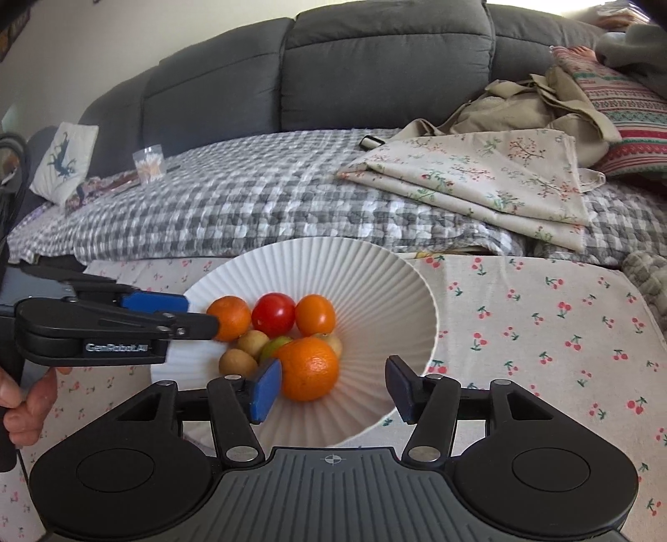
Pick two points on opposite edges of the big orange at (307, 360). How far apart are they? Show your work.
Physical size ≈ 3.8 cm
Edges: (303, 338), (315, 400)
Apparent size = √((315 − 303)² + (400 − 338)²) = 63 px
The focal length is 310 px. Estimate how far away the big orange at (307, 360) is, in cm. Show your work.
Depth = focal length × physical size ÷ apparent size = 310 × 3.8 ÷ 63 = 18.7 cm
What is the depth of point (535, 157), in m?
0.339
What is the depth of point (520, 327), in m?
0.217
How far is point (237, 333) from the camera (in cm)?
22.8
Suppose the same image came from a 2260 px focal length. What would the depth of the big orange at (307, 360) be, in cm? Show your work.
Depth = focal length × physical size ÷ apparent size = 2260 × 3.8 ÷ 63 = 136.3 cm
